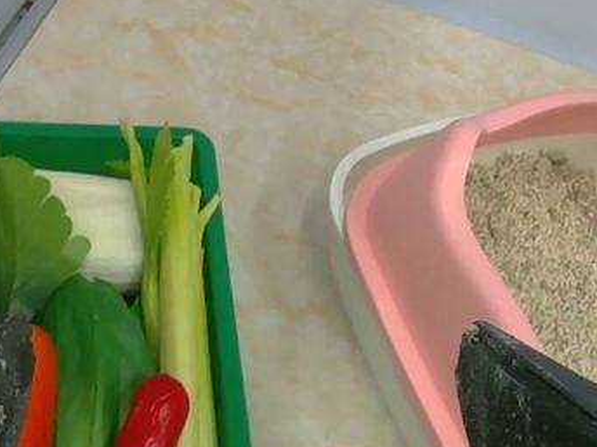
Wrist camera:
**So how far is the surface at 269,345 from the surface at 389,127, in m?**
0.23 meters

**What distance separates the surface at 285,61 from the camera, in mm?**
648 millimeters

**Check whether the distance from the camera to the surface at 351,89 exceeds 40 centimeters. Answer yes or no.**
yes

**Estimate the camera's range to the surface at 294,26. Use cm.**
68 centimeters

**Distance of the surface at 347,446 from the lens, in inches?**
18 inches

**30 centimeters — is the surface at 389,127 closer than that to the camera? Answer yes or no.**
no

